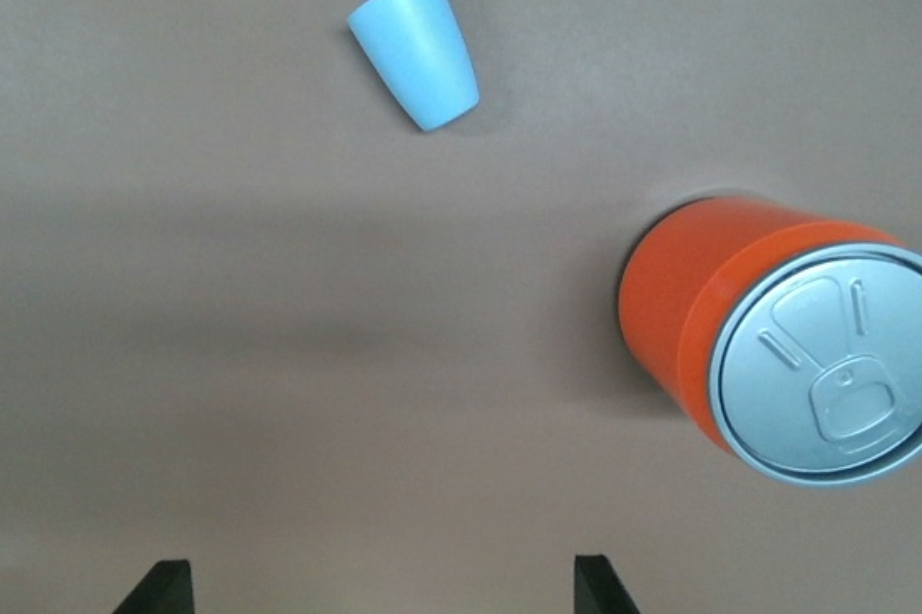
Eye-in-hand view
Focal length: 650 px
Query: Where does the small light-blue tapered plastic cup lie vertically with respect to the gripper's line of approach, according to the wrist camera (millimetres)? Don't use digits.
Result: Up: two hundred forty-four millimetres.
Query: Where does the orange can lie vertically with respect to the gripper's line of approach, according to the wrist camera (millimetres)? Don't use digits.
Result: Up: thirty-one millimetres.
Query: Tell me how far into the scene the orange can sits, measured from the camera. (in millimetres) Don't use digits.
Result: Three hundred ninety-eight millimetres.
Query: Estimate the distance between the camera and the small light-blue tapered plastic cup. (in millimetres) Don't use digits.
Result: Four hundred eighty millimetres.
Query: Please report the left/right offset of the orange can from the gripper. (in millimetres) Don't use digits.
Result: Right: two hundred forty-two millimetres.
